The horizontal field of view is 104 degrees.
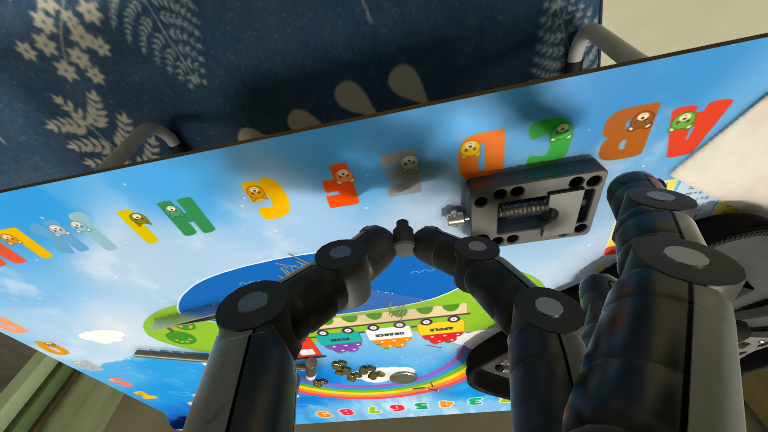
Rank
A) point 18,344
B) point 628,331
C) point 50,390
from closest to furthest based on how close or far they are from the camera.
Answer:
1. point 628,331
2. point 50,390
3. point 18,344

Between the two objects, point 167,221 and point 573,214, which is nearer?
point 573,214

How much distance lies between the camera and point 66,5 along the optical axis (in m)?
0.33

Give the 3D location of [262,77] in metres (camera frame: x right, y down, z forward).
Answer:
(-0.152, -0.173, 0.381)

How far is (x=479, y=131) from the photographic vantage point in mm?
139

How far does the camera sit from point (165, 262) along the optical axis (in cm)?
19.9

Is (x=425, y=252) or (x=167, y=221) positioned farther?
(x=167, y=221)

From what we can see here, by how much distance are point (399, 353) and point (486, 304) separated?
21.1 centimetres

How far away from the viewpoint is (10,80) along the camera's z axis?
384 mm

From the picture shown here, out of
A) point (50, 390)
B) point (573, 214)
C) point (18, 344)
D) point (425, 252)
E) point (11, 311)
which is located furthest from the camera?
point (18, 344)

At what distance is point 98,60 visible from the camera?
0.37 metres

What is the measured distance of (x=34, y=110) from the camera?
0.41 meters

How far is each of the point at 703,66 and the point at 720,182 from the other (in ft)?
0.23

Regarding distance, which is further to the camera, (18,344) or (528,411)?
(18,344)

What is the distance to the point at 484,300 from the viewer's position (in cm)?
9.8

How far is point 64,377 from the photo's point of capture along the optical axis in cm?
86.2

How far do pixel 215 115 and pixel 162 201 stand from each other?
0.30 m

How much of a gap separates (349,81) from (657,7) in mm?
424

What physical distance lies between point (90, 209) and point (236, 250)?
0.257 feet

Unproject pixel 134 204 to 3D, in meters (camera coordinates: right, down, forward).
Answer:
(-0.137, -0.006, 0.168)

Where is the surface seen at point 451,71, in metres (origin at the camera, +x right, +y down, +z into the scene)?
(0.083, -0.178, 0.376)

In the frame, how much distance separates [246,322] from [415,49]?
364 millimetres

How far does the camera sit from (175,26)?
34.5cm
